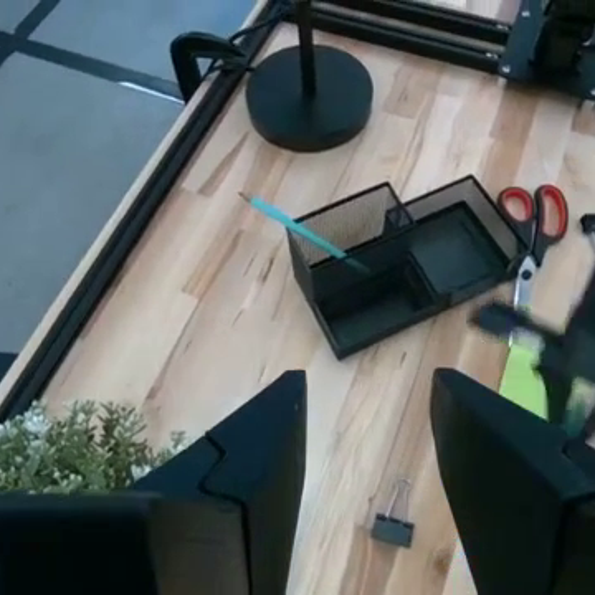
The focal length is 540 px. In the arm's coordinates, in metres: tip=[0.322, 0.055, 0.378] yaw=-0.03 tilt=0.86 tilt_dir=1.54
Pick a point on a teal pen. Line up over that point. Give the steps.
Teal pen: at (329, 247)
Where the gripper would land: (338, 550)
Offset right in the image ≈ -0.006 m
Offset up in the image ≈ 0.247 m
Image right, in the arm's axes = (cos(yaw), sin(yaw)) = (cos(-0.03), sin(-0.03)) = (1.000, -0.030)
Image up, in the arm's axes = (-sin(yaw), cos(yaw)) = (0.030, 1.000)
Move = offset right · image right + offset up · image up = -0.006 · (1.000, -0.030) + 0.247 · (0.030, 1.000) = (0.001, 0.247) m
New position = tip + move = (0.322, 0.055) + (0.001, 0.247) = (0.323, 0.302) m
Length of the move = √(0.001² + 0.247²) = 0.247 m
Lined up already (within 0.02 m)? 0.247 ≥ 0.02, so no
